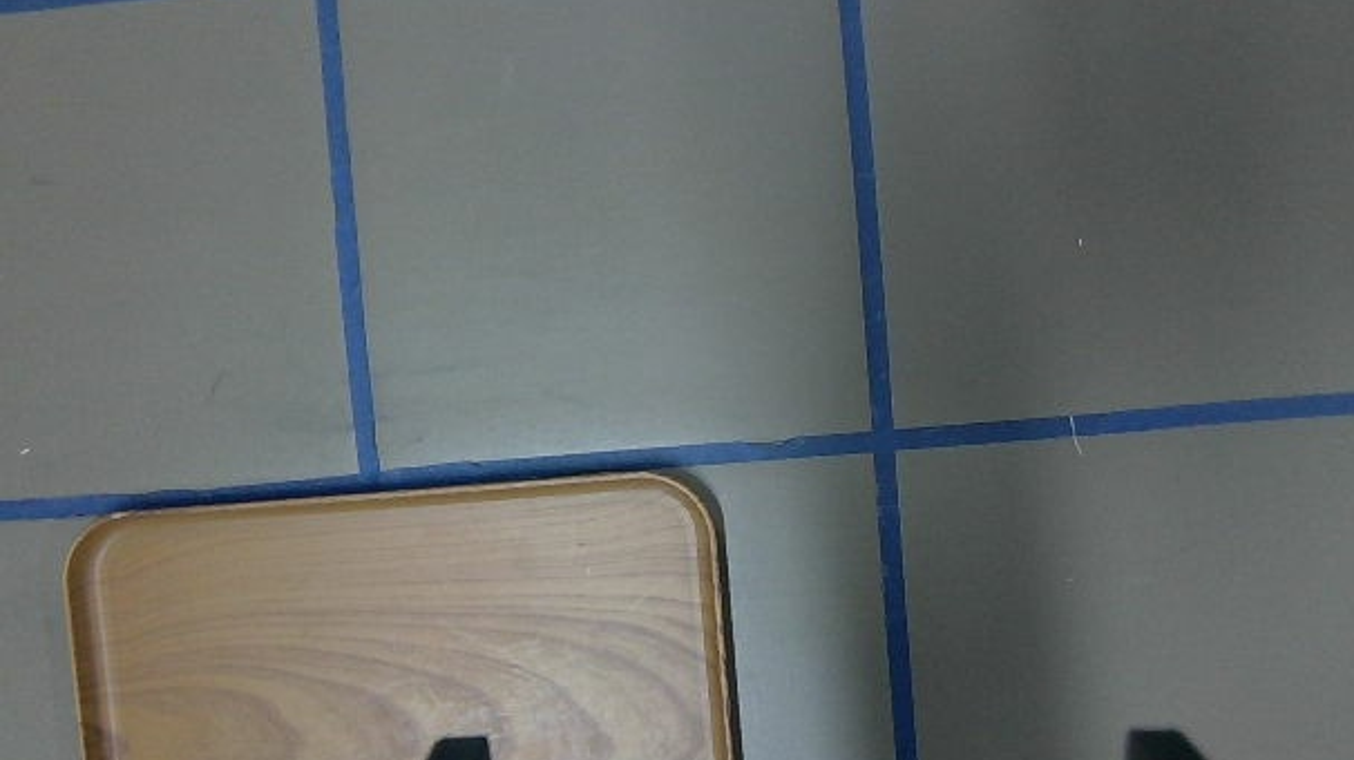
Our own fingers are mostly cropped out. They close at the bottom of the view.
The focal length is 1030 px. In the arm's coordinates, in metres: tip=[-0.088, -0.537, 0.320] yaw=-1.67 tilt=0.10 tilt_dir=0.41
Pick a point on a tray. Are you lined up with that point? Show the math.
Tray: at (275, 656)
Spot straight below the gripper: (781, 492)
Gap right in the image ≈ -0.243 m
Gap up in the image ≈ -0.076 m
Image right, in the arm's axes = (cos(yaw), sin(yaw)) = (cos(-1.67), sin(-1.67)) = (-0.099, -0.995)
Image up, in the arm's axes = (-sin(yaw), cos(yaw)) = (0.995, -0.099)
Move = gap right × image right + gap up × image up = -0.243 × (-0.099, -0.995) + (-0.076) × (0.995, -0.099) = (-0.052, 0.249) m
Target = tip + move = (-0.088, -0.537) + (-0.052, 0.249) = (-0.140, -0.288) m
Distance to move = √((-0.052)² + 0.249²) = 0.254 m
Lined up (within 0.02 m)? 0.254 ≥ 0.02, so no
